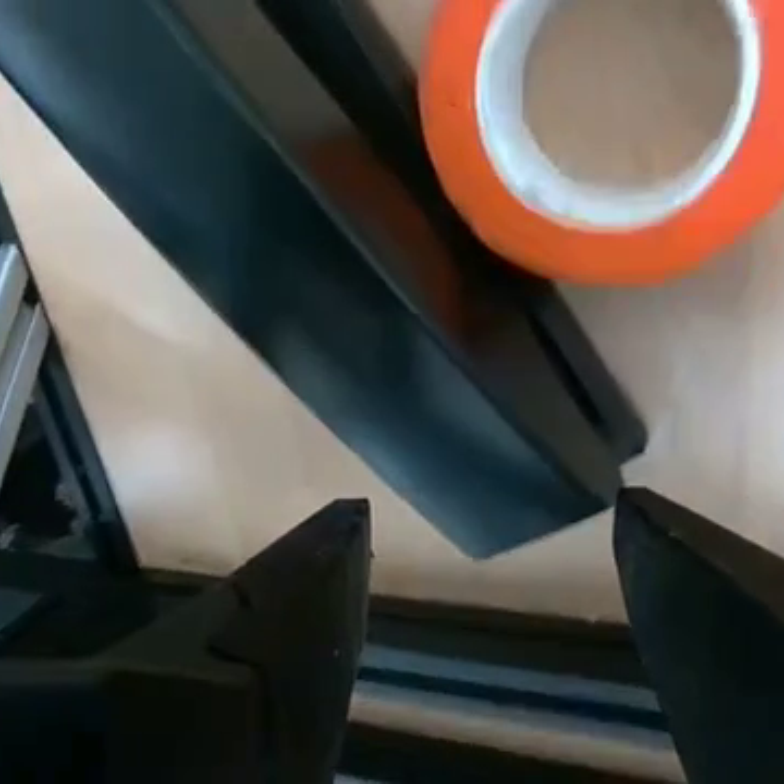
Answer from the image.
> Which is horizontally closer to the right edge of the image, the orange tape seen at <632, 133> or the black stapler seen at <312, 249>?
the orange tape
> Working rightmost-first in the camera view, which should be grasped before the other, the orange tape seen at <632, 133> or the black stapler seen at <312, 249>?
the orange tape
